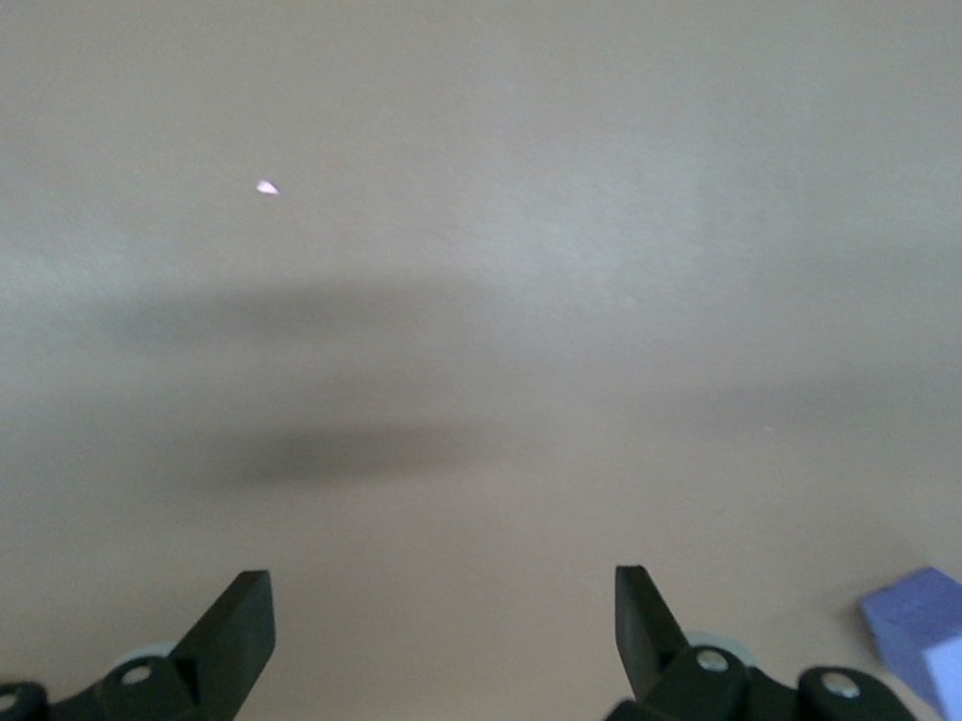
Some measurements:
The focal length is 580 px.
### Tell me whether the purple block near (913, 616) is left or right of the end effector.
Right

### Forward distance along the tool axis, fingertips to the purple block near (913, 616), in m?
~0.201 metres

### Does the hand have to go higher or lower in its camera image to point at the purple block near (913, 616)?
Down

